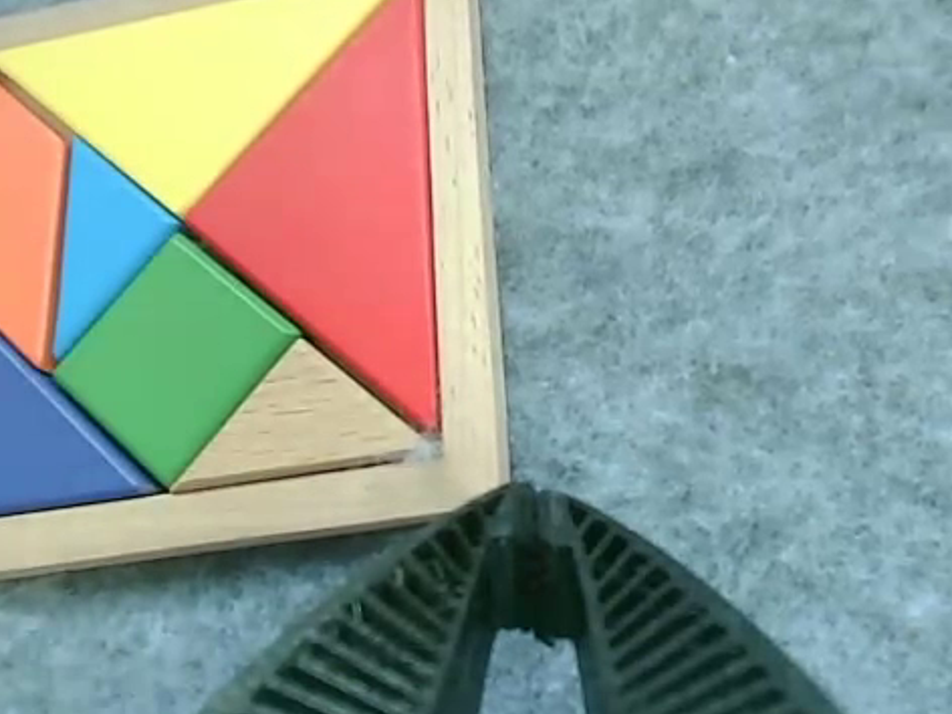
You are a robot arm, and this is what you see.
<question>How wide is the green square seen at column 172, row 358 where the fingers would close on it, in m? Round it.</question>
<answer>0.03 meters.</answer>
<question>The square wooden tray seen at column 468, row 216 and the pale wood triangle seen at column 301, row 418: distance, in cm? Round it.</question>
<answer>4 centimeters.</answer>
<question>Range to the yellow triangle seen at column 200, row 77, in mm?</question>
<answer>178 millimeters.</answer>
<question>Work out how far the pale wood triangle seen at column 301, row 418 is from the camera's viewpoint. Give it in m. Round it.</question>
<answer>0.15 meters.</answer>
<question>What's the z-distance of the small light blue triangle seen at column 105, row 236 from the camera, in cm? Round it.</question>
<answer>17 centimeters.</answer>
